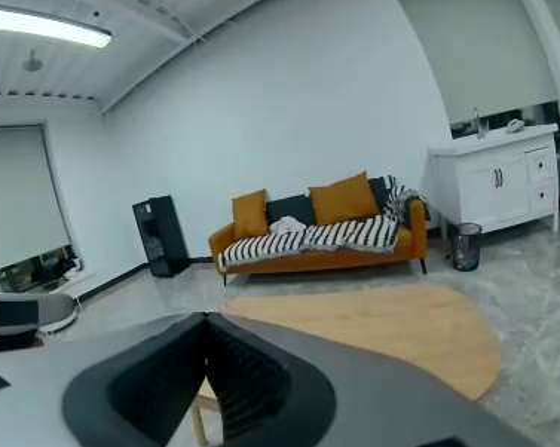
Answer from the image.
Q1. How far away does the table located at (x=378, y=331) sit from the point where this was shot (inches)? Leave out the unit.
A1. 25

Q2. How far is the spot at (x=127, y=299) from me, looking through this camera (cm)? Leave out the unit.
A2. 208

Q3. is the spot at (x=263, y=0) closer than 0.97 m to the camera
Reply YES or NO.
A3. NO

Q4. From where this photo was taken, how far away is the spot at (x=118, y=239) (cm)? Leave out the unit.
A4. 266

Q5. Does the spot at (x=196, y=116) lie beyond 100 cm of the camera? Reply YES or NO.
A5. YES

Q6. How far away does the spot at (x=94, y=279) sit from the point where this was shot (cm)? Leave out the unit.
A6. 227

